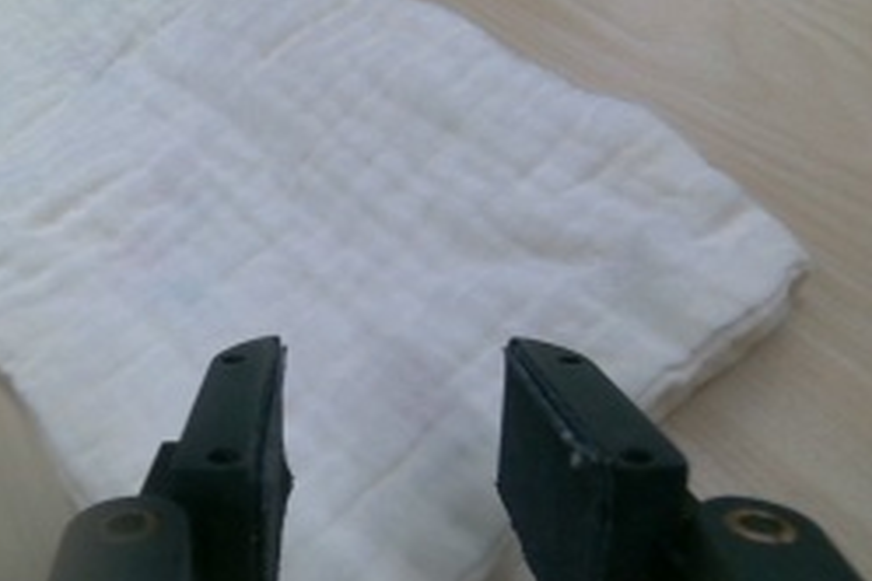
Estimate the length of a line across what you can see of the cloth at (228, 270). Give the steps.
Actual span: about 14.6 cm
Endpoints: (24, 397), (548, 73)
Apparent span = sqrt((548 - 24)^2 + (397 - 73)^2) = 616 px
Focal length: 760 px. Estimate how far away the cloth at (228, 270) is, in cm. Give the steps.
Depth = focal length * actual span / apparent span = 760 * 14.6 / 616 = 18.0 cm
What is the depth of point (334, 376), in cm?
15.7
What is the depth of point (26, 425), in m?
0.165
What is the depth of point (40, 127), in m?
0.213
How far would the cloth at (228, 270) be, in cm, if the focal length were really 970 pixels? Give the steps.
Depth = focal length * actual span / apparent span = 970 * 14.6 / 616 = 23.0 cm
